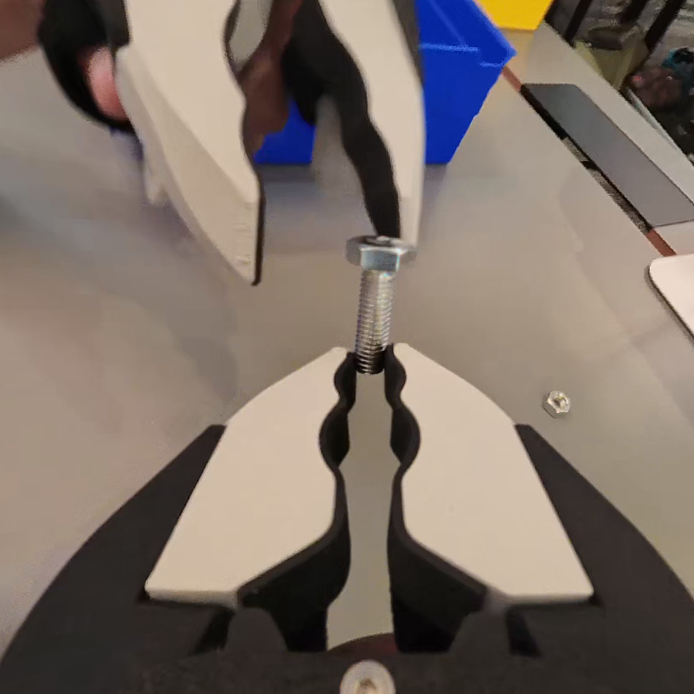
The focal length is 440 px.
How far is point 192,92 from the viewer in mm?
111

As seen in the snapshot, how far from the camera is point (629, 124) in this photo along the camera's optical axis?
1.860ft

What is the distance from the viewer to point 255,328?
290mm

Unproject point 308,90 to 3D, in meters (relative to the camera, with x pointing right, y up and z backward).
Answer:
(-0.012, 0.090, -0.167)

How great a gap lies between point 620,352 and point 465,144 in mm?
261

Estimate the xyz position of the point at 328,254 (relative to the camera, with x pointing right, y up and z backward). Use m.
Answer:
(-0.011, 0.068, -0.339)

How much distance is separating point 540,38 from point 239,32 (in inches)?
26.92

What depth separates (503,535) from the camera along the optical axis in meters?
0.067

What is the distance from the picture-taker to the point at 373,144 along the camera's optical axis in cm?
14.0

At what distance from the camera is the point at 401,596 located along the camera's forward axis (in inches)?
2.85

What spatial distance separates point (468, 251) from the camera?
0.372 meters

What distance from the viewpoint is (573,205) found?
1.446 feet

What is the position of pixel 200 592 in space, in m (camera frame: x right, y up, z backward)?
(-0.020, -0.035, -0.062)

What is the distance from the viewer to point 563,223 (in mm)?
420
